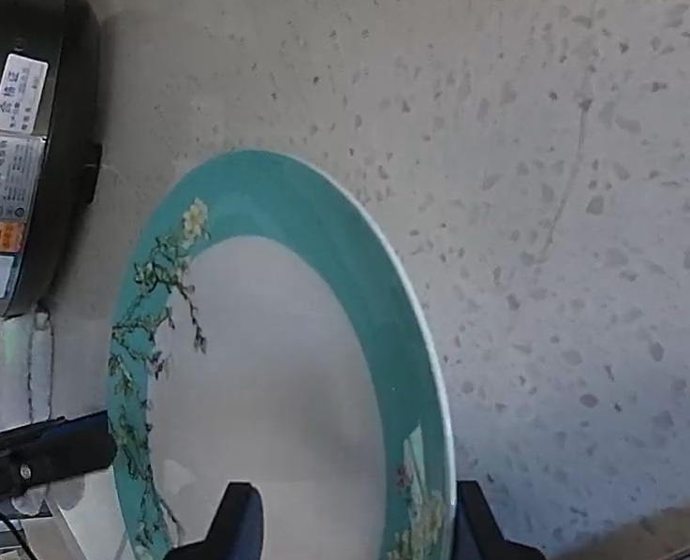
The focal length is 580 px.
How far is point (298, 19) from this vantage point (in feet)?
0.529

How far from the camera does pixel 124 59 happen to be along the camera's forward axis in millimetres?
275

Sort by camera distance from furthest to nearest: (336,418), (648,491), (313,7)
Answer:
1. (313,7)
2. (336,418)
3. (648,491)

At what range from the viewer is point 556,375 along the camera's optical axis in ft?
0.311

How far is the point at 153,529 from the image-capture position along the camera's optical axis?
7.91 inches

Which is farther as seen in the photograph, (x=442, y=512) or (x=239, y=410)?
(x=239, y=410)

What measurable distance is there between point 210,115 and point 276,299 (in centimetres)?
8.3

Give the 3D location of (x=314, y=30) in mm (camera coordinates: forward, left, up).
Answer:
(155, 9, 72)

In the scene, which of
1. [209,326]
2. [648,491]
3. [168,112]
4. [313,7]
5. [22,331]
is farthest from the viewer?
[22,331]

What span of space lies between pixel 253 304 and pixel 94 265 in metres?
0.158

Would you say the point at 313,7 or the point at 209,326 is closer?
the point at 313,7

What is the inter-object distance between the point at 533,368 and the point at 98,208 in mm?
249

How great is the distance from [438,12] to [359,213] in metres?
0.051

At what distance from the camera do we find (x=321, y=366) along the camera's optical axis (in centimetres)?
14.0

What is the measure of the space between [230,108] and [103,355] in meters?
0.142

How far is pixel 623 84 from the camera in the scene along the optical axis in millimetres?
88

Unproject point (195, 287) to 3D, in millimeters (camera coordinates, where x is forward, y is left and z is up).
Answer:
(181, 48, -2)

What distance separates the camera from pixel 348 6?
145 millimetres

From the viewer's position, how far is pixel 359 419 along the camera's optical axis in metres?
0.129

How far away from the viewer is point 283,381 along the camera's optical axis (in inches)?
5.91

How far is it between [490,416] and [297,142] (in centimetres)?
9.1

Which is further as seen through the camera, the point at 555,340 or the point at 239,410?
the point at 239,410

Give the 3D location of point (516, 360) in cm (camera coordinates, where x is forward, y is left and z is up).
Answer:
(10.1, -3.1, -1.4)
